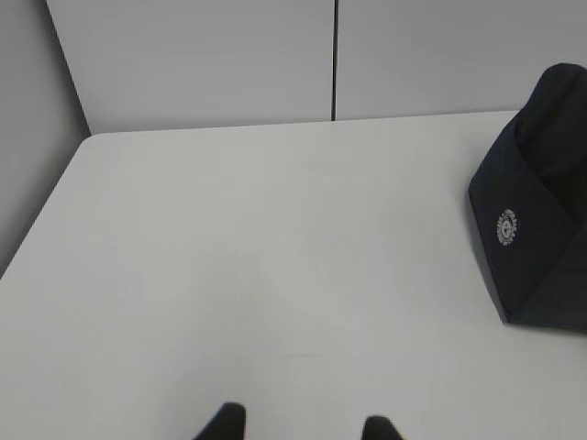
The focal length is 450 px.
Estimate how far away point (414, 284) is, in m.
0.453
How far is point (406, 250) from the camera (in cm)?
49.2
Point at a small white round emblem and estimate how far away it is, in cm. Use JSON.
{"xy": [508, 222], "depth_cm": 42.1}
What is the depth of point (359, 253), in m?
0.489
